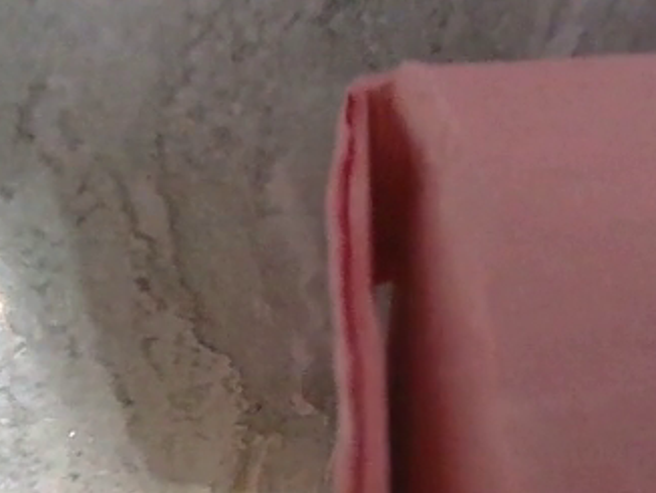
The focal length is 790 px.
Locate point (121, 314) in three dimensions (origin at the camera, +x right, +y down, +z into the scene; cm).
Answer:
(-1.9, 0.6, 7.2)

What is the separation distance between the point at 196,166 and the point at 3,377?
0.090 ft

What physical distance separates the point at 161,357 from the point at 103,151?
2.3 cm

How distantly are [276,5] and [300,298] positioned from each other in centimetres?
2.8

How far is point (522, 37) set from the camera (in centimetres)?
6.7

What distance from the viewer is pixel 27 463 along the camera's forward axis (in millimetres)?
79

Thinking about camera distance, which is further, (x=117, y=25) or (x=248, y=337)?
(x=248, y=337)

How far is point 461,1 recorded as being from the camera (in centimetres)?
6.3

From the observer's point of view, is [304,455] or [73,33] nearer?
[73,33]

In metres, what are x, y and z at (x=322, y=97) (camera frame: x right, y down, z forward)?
(0.000, -0.012, 0.065)

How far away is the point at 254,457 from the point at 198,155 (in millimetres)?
39

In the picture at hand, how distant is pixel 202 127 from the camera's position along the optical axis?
6.3cm

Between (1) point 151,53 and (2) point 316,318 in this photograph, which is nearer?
(1) point 151,53

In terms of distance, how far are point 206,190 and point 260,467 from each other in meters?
0.038

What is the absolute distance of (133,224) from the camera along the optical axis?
0.067m

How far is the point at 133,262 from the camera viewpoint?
6.9 centimetres

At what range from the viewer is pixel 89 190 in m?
0.064

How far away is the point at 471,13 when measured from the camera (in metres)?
0.064

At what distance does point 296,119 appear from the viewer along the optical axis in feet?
0.214

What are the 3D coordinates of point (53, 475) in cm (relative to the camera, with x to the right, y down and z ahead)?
(-2.9, 2.4, 8.1)
